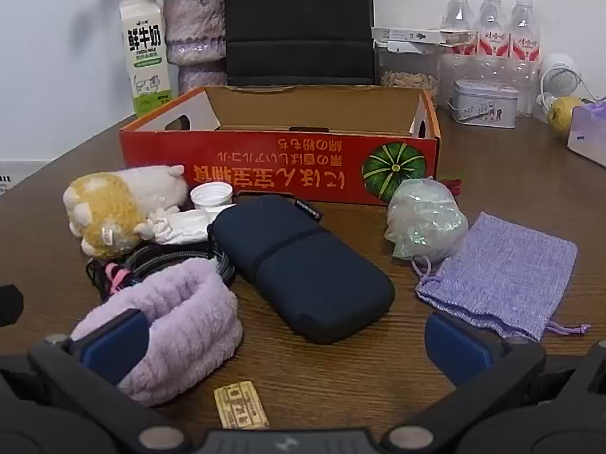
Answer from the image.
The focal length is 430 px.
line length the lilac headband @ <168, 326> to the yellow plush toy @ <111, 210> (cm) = 15.1
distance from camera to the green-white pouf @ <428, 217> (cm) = 28.1
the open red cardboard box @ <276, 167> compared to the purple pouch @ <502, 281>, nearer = purple pouch
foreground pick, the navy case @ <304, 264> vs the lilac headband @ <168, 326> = lilac headband
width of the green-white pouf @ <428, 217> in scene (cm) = 6.0
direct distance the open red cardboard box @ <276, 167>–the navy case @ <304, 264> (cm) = 15.6
